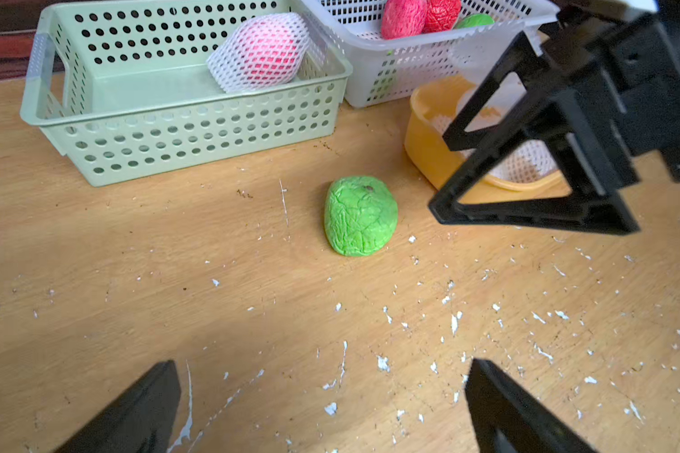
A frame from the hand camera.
Give the lateral move that would center the gripper on the pale green basket seen at column 145, row 116. [centimeters]
Answer:
14.7 centimetres to the left
Is the yellow tray seen at column 431, row 161 right of the gripper or left of it?
Answer:
right
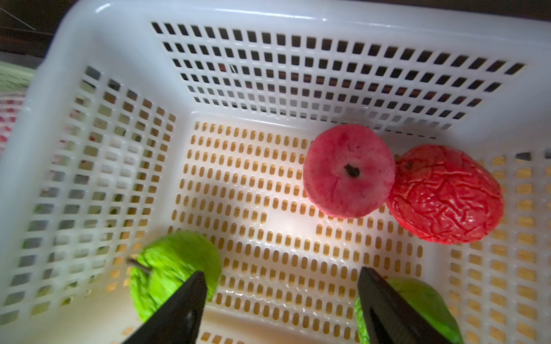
Give the lateral move that would center the gripper on the white basket seen at column 203, row 90. [centimeters]
Answer:
7.6 centimetres to the left
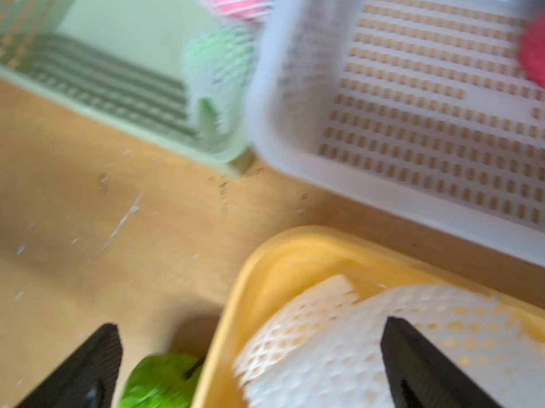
Give the lateral move that would center the gripper on the pale green basket seen at column 92, row 34. [centimeters]
Answer:
17.5 centimetres to the left
